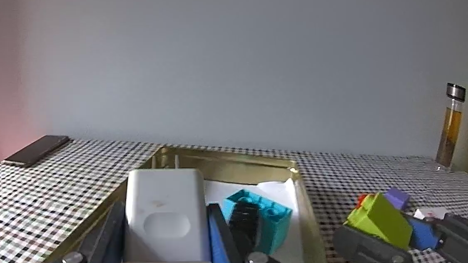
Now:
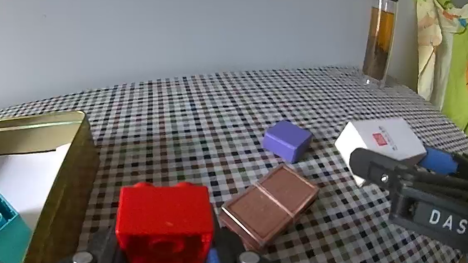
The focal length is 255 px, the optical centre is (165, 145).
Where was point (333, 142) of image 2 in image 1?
[420, 204]
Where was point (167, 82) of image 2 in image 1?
[310, 154]
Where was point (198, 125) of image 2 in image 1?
[343, 186]
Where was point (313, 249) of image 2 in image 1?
[416, 253]
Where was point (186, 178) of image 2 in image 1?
[347, 213]
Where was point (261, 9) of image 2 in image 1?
[375, 108]
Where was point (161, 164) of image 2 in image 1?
[330, 205]
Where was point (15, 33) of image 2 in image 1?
[200, 85]
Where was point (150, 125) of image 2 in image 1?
[313, 181]
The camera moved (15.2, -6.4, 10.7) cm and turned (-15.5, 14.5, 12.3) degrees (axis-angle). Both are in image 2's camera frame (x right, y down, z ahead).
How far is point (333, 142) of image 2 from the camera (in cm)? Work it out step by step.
Match in image 1: (420, 204)
Lens distortion: too large to triangulate
Depth ≈ 23.5 cm
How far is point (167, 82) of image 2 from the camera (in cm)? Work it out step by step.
Match in image 1: (310, 154)
Lens distortion: too large to triangulate
Depth ≈ 38.8 cm
